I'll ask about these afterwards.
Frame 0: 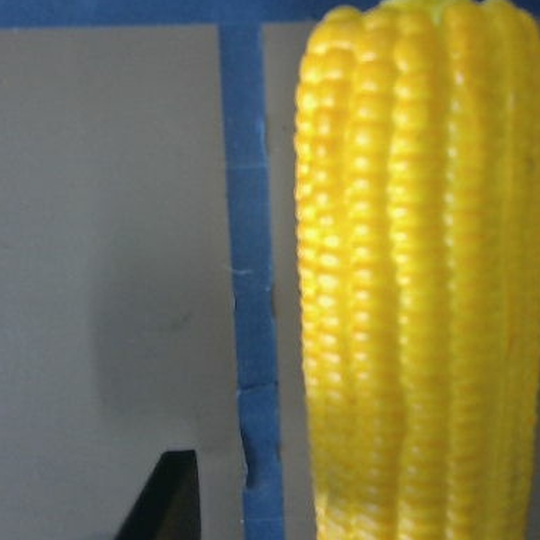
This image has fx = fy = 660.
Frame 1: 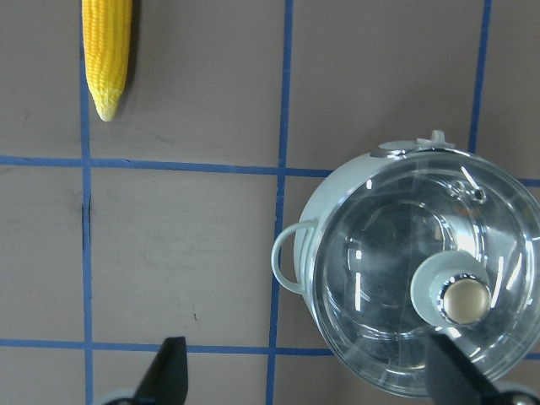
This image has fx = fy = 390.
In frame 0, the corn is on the right.
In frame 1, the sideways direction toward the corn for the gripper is left.
